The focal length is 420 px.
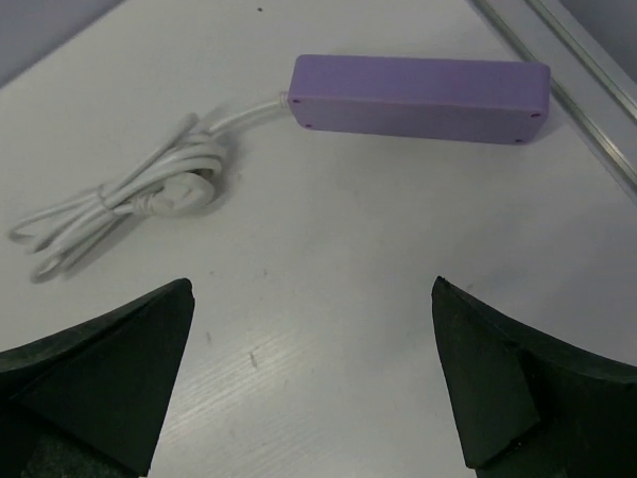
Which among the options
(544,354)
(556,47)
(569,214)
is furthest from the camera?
(556,47)

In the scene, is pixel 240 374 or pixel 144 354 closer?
pixel 144 354

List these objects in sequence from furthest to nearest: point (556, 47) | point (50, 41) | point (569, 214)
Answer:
point (50, 41) → point (556, 47) → point (569, 214)

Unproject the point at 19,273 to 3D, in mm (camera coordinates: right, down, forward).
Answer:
(-244, 28, 341)

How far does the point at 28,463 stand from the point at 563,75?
34.0 cm

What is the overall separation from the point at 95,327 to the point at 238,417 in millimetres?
213

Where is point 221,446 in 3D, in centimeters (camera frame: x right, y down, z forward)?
(-6.7, 14.3, 28.6)

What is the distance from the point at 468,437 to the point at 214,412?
0.223 m

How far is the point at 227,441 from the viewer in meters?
0.285

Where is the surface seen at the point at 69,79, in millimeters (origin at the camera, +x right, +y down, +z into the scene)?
(-217, -139, 363)

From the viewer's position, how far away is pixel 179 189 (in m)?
0.290

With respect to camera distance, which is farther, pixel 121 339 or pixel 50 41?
pixel 50 41

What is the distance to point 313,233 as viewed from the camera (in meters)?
0.297

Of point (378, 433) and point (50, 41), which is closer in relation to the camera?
point (378, 433)

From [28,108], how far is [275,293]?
0.921 ft

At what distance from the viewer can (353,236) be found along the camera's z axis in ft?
0.955

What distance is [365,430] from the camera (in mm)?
269

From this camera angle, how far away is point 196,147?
0.931 feet

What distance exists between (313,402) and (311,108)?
0.195 m

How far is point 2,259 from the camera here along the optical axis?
1.136 ft

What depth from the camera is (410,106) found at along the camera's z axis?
0.250 metres

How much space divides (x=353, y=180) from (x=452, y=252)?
0.279 ft

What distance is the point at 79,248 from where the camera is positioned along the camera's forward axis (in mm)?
317
